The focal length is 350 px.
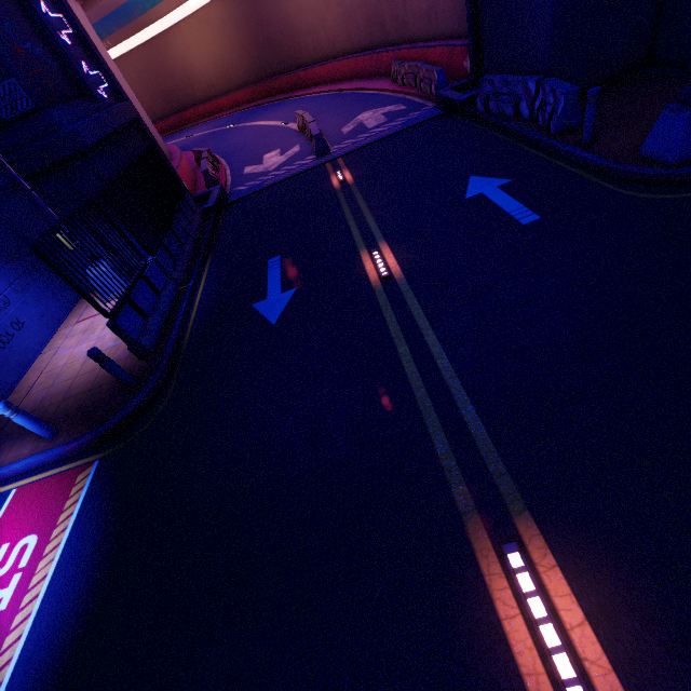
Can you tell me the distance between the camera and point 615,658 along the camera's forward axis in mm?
2695

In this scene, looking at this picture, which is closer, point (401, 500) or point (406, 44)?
point (401, 500)

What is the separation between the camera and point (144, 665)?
371 centimetres

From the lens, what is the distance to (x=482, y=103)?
36.7 feet

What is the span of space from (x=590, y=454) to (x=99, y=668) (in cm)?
588

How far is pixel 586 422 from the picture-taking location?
3945 mm

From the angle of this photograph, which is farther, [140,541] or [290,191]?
[290,191]

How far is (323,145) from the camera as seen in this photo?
14.1 meters

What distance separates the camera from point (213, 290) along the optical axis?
9.25 meters

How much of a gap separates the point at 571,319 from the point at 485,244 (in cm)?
250

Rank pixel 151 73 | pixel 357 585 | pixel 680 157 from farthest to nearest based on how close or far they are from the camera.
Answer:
1. pixel 151 73
2. pixel 680 157
3. pixel 357 585

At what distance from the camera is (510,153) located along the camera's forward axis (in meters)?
9.12

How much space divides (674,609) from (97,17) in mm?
52901

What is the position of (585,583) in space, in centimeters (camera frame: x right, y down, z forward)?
(211, 209, 304)

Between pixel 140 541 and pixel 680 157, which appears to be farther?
pixel 680 157

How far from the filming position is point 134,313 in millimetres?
7629

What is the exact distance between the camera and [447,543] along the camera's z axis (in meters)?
3.58

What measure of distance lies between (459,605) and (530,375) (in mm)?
2807

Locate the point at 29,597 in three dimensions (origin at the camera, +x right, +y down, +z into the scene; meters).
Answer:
(-4.31, 3.44, 4.72)

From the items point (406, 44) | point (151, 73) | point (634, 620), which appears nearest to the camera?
point (634, 620)

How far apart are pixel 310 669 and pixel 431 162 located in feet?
37.8

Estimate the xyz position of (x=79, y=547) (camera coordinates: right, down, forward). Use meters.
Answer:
(-3.86, 2.94, 5.01)

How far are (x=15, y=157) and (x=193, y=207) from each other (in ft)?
16.0
